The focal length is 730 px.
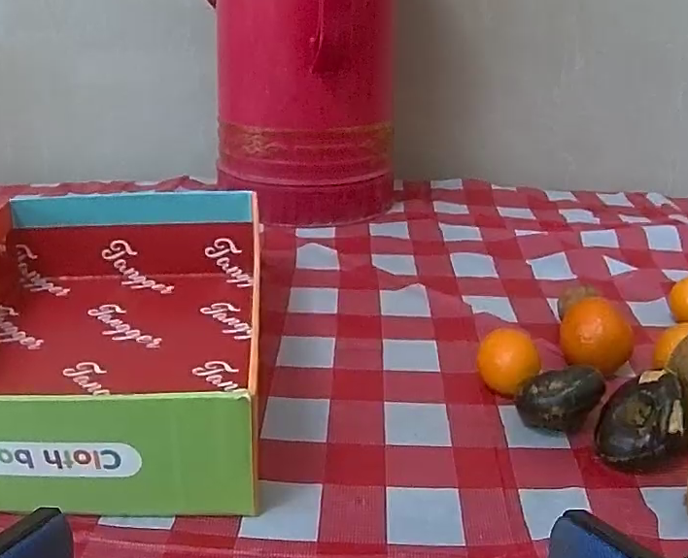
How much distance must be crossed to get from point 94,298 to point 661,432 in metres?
0.327

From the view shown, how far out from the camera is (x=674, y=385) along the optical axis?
0.287 meters

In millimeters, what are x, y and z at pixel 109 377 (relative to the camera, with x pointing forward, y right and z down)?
(347, -117, 48)

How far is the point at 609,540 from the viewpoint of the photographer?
0.113 m

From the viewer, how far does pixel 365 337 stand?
40.2cm

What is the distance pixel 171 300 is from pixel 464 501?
22.8cm

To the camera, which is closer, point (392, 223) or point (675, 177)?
point (392, 223)

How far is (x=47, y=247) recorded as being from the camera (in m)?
0.447

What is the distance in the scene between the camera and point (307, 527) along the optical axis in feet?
0.861

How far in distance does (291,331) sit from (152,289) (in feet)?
0.329

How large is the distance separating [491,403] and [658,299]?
18.6 cm

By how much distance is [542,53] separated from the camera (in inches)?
25.52

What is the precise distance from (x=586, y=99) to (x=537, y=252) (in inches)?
9.26

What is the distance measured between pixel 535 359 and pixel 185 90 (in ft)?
1.508

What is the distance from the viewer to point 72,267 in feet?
1.487

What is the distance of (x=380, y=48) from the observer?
53.5 centimetres

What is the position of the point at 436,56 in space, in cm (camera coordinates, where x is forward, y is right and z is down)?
(65.3, 8.7, -20.8)

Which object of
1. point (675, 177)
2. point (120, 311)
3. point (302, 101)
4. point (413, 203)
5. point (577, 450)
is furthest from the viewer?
point (675, 177)

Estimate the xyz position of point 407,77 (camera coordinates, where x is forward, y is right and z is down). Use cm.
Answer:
(66.0, 6.0, -18.9)

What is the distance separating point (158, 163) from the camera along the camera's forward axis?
0.692 meters

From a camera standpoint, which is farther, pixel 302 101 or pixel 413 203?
pixel 413 203

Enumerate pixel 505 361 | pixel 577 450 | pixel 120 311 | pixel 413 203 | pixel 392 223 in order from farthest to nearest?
pixel 413 203
pixel 392 223
pixel 120 311
pixel 505 361
pixel 577 450

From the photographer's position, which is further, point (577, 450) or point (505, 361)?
point (505, 361)
